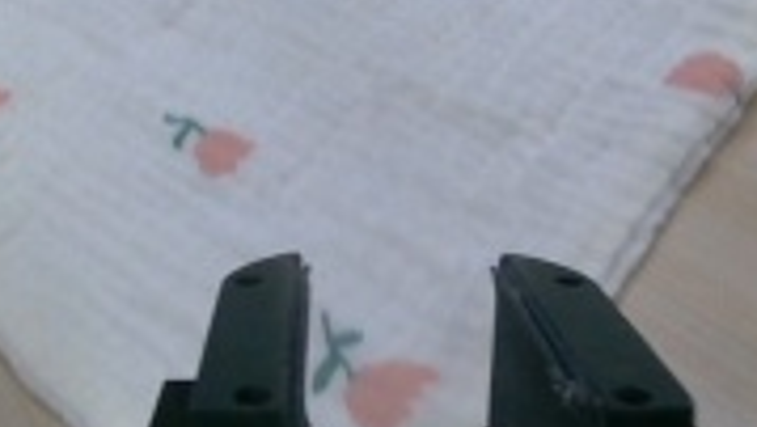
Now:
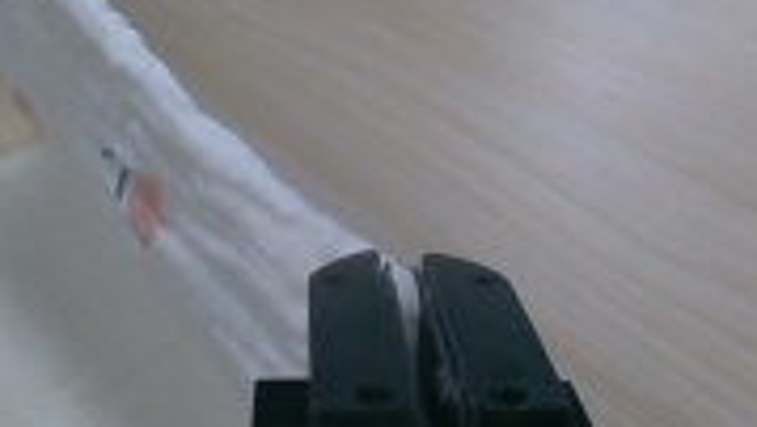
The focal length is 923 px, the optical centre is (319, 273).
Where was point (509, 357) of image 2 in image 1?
on the gripper
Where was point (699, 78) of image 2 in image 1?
out of view
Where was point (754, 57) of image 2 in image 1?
out of view
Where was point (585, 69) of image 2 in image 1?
out of view
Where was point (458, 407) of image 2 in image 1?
on the gripper
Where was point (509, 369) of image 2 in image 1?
on the gripper
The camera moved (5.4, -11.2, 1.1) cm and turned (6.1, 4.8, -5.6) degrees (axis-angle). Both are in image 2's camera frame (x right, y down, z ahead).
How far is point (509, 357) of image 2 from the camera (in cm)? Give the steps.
Same point in image 1: it moves with the camera, so can't triangulate
Estimated depth ≈ 8.4 cm
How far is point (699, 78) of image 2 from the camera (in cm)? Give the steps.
Same point in image 1: out of view, so can't triangulate
Estimated depth ≈ 33.7 cm
